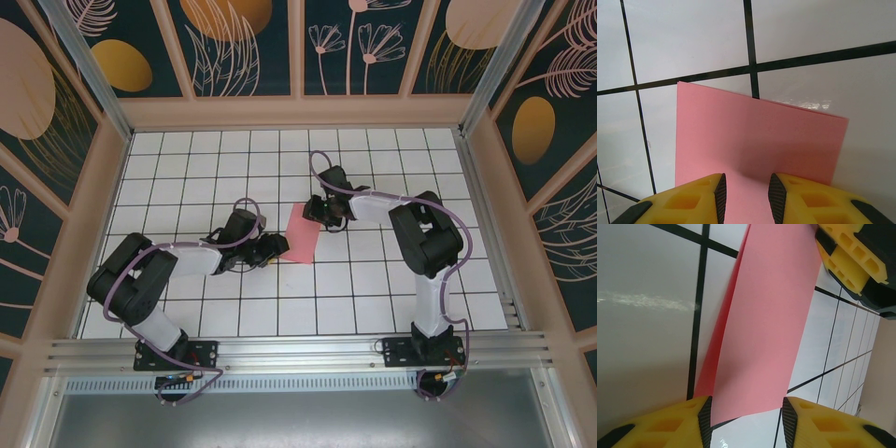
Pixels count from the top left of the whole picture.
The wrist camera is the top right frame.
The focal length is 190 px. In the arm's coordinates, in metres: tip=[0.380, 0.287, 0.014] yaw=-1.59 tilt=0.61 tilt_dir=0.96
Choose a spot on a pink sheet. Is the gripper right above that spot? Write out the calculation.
Pink sheet: pixel (756, 135)
Going straight down, the gripper lands at: (755, 177)
Error right in the image ≈ 0.002 m
Error up in the image ≈ 0.024 m
Image right, in the arm's axes = (cos(yaw), sin(yaw)) = (cos(-1.59), sin(-1.59)) = (-0.019, -1.000)
Image up, in the arm's axes = (-sin(yaw), cos(yaw)) = (1.000, -0.019)
Move = error right * image right + error up * image up = 0.002 * (-0.019, -1.000) + 0.024 * (1.000, -0.019) = (0.024, -0.002) m
New position = tip + move = (0.380, 0.287) + (0.024, -0.002) = (0.404, 0.285) m
Distance to move = sqrt(0.024^2 + (-0.002)^2) = 0.024 m
Lined up (within 0.02 m)? 0.024 >= 0.02, so no
